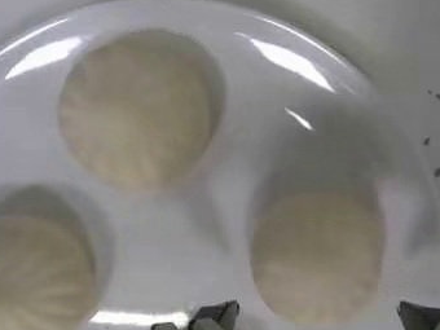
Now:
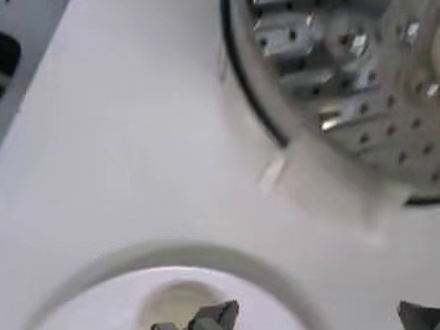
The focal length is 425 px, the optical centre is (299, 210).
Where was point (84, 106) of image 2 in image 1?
out of view
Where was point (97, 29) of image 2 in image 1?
out of view
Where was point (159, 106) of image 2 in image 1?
out of view
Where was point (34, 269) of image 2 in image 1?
out of view
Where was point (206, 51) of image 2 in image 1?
out of view
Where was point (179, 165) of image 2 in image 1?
out of view
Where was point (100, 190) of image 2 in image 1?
out of view
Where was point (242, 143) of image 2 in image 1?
out of view
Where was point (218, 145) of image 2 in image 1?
out of view
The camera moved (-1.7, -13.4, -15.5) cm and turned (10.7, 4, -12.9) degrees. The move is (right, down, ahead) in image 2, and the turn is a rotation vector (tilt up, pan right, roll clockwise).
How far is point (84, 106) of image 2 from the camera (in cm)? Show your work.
Match in image 1: out of view, so can't triangulate
Depth by eye ≈ 41.6 cm
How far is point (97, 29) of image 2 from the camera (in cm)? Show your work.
Match in image 1: out of view, so can't triangulate
Depth by eye ≈ 42.8 cm
